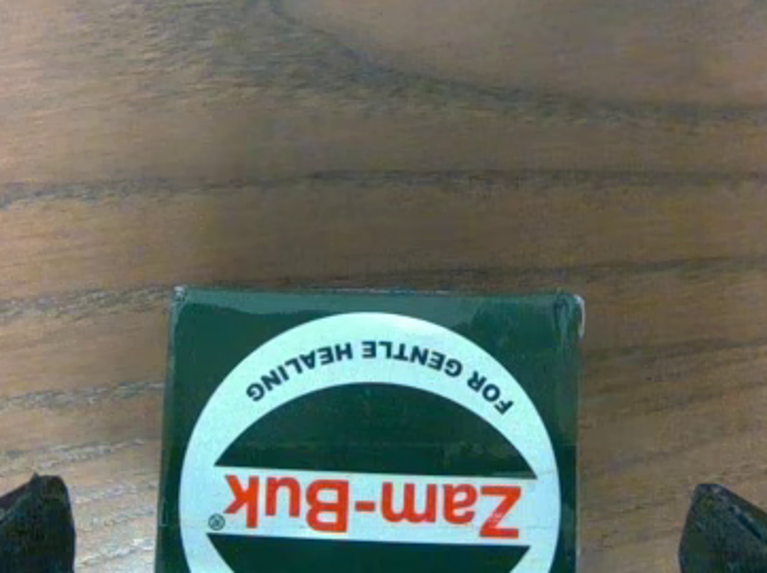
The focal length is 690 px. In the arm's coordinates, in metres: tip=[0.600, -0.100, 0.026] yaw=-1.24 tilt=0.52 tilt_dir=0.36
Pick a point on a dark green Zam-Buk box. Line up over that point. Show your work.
Dark green Zam-Buk box: pixel (366, 546)
Going straight down, the gripper lands at: (375, 533)
Offset right in the image ≈ -0.001 m
Offset up in the image ≈ -0.002 m
Image right, in the arm's axes = (cos(yaw), sin(yaw)) = (cos(-1.24), sin(-1.24)) = (0.325, -0.946)
Image up, in the arm's axes = (-sin(yaw), cos(yaw)) = (0.946, 0.325)
Move = offset right × image right + offset up × image up = -0.001 × (0.325, -0.946) + (-0.002) × (0.946, 0.325) = (-0.002, 0.000) m
New position = tip + move = (0.600, -0.100) + (-0.002, 0.000) = (0.598, -0.100) m
Length of the move = √((-0.002)² + 0.000²) = 0.002 m
Lined up to begin with (within 0.02 m)? 0.002 < 0.02, so yes
